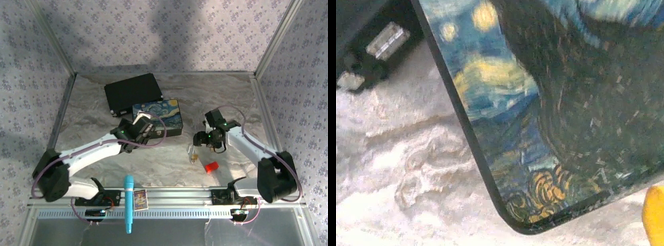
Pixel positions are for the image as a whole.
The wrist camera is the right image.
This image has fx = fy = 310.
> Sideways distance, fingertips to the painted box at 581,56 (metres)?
right by 0.042 m
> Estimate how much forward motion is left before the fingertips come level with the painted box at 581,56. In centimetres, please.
5.8 cm
